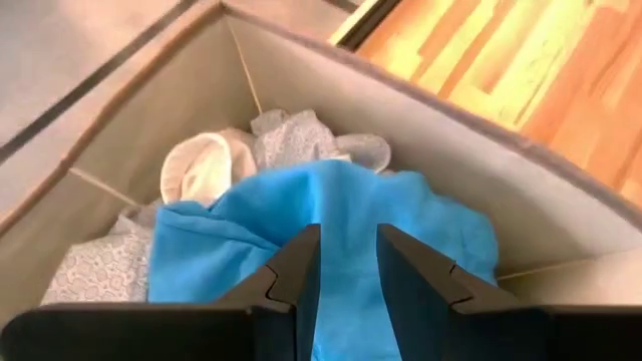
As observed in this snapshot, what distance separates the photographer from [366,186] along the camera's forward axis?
201 millimetres

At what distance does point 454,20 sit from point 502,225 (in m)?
0.36

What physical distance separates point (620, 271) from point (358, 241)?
0.451 ft

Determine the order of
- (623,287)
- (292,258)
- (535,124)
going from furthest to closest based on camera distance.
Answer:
(535,124)
(623,287)
(292,258)

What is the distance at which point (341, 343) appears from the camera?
16.6 centimetres

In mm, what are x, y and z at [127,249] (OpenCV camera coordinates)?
(-119, 40, 196)

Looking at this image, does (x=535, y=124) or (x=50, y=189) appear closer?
(x=50, y=189)

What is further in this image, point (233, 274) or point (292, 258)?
point (233, 274)

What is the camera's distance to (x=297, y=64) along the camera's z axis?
0.23m

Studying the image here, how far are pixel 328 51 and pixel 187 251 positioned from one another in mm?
146

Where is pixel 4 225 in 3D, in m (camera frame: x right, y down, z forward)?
(-0.159, 0.021, 0.161)

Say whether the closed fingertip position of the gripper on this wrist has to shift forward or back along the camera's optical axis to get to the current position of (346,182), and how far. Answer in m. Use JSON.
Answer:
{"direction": "forward", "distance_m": 0.088}

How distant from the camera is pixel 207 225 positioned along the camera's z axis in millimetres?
192

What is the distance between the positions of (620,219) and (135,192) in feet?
0.91

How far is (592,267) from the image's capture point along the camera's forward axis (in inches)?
7.35

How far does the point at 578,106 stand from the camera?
40.6 cm

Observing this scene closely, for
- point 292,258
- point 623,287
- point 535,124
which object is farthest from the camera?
point 535,124

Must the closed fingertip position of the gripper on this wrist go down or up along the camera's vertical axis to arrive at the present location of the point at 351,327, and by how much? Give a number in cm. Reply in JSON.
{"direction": "down", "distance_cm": 5.7}

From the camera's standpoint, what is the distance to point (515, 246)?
231 mm

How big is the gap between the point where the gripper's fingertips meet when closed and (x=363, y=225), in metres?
0.09

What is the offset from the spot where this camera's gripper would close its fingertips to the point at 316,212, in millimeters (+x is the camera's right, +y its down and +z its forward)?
(-14, -2, 79)

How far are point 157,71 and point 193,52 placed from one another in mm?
26

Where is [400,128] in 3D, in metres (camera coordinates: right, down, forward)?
(0.050, -0.035, 0.210)

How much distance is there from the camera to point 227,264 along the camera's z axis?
191 mm

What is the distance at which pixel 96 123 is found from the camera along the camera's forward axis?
17.7cm

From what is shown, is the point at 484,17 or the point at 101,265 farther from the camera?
the point at 484,17

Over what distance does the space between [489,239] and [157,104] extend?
0.23 meters
